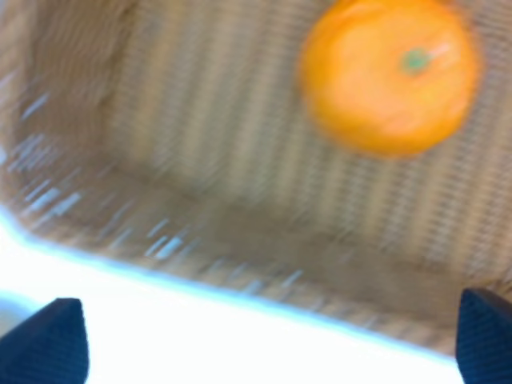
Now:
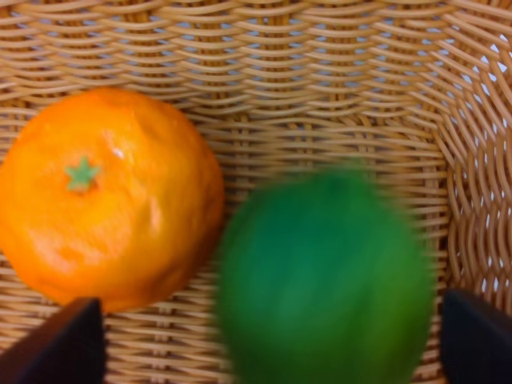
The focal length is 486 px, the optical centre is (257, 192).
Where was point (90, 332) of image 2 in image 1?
on the gripper
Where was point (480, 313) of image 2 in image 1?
on the gripper
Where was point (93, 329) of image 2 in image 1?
on the gripper
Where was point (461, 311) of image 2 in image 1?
on the gripper
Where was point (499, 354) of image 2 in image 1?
on the gripper
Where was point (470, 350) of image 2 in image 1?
on the gripper
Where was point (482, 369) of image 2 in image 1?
on the gripper
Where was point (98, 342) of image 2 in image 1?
on the gripper
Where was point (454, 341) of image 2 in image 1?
on the gripper
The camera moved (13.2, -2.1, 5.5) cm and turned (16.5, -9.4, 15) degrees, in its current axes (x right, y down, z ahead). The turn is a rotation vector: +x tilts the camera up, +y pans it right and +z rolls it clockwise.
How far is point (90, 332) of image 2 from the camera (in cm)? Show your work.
Same point in image 1: it moves with the camera, so can't triangulate
Estimated depth ≈ 11.8 cm
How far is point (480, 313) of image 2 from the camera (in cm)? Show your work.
Same point in image 1: it moves with the camera, so can't triangulate
Estimated depth ≈ 10.3 cm
